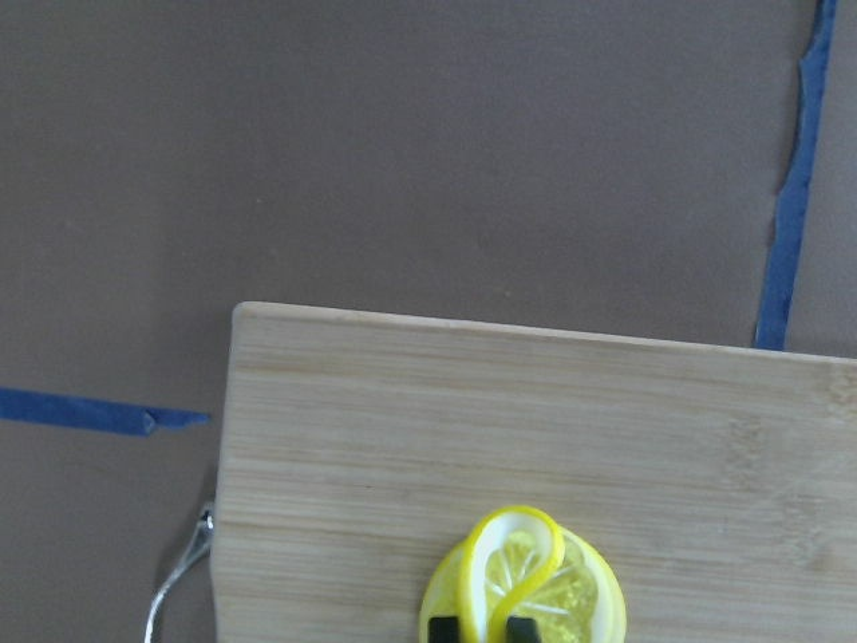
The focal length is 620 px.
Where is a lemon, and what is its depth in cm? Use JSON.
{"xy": [518, 565], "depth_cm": 16.4}
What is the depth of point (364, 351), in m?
0.183
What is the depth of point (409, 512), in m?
0.184
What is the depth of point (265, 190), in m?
0.198
